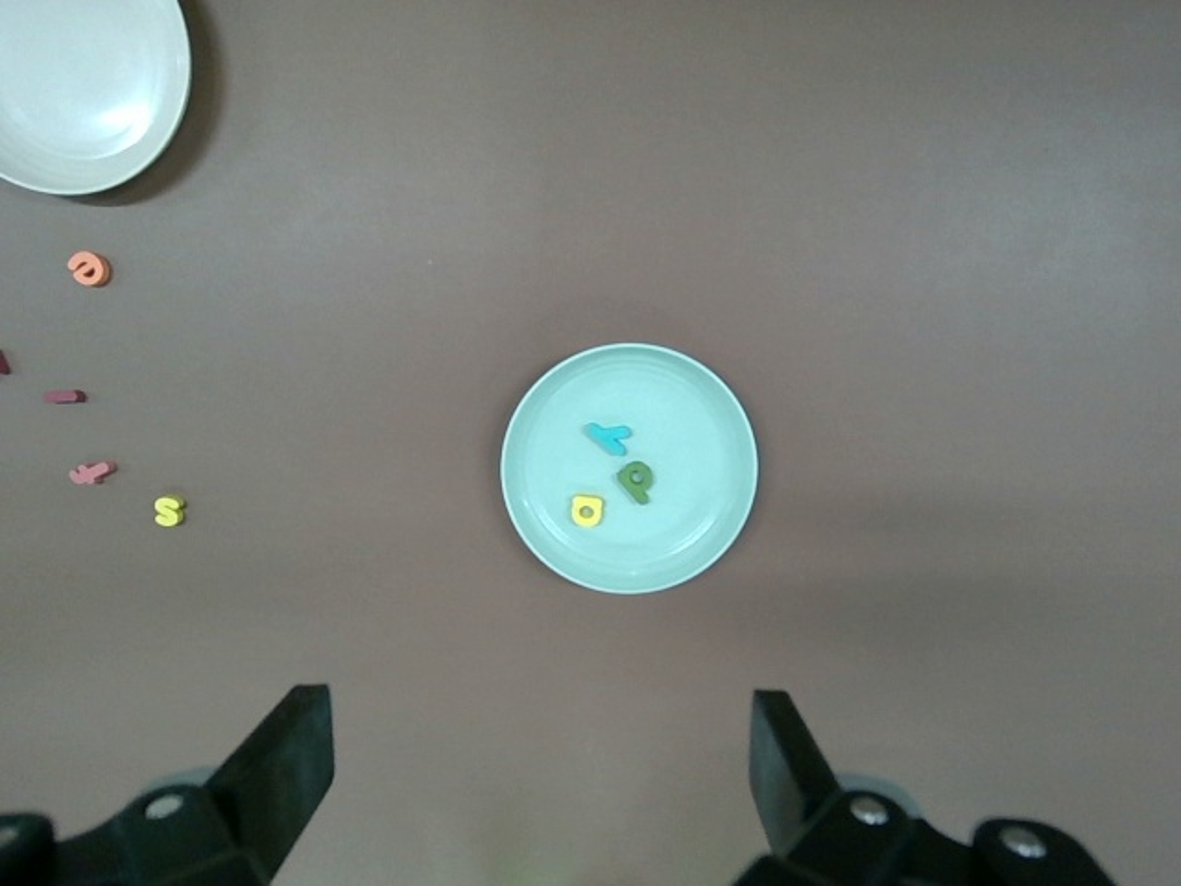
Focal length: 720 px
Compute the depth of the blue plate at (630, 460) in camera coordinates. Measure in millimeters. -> 572 mm.
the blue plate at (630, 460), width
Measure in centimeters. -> 19.8 cm.
